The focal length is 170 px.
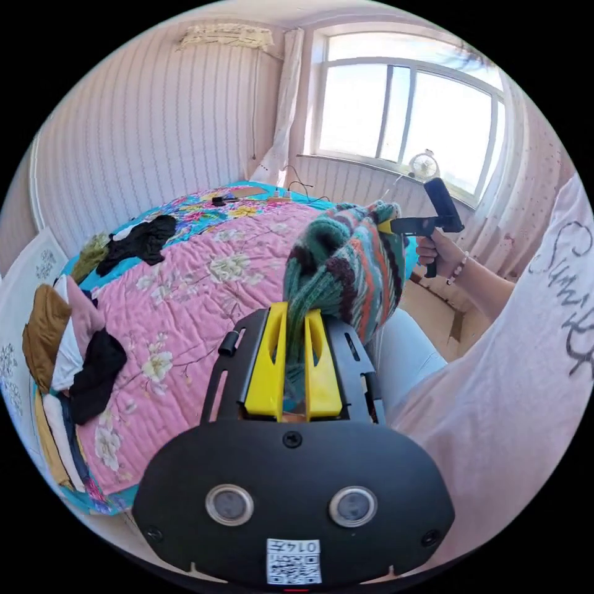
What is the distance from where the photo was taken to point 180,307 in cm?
55.6

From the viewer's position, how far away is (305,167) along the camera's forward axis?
1.982 m

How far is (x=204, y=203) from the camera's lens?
1.343 m

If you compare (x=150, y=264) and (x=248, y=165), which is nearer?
(x=150, y=264)

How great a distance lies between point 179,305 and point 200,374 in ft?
0.999

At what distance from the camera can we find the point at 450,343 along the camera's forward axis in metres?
1.337

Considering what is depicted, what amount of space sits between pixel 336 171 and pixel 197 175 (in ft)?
5.670

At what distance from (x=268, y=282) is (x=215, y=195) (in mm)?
1611

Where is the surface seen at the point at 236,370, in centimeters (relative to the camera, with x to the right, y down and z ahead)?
(-2.9, 3.1, 7.3)

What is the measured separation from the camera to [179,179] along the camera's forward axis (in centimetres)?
145.1

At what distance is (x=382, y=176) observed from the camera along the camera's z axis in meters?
1.456

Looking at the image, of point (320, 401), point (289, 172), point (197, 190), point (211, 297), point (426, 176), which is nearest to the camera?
point (320, 401)

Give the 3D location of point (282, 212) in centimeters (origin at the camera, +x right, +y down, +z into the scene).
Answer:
(-13.1, -68.1, 120.3)

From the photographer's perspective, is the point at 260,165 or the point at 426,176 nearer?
the point at 426,176

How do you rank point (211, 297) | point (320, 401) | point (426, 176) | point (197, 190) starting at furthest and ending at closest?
1. point (197, 190)
2. point (426, 176)
3. point (211, 297)
4. point (320, 401)

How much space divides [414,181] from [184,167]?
254.4 cm

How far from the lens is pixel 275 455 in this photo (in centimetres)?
4.1

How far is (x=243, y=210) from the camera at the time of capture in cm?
121.6

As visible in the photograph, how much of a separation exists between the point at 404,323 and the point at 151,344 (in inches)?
34.32

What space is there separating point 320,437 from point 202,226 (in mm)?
1326

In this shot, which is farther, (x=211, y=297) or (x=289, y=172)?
(x=289, y=172)

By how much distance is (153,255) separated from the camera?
763 millimetres

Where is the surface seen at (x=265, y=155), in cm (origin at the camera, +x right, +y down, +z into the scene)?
(-47.4, -201.6, 184.6)
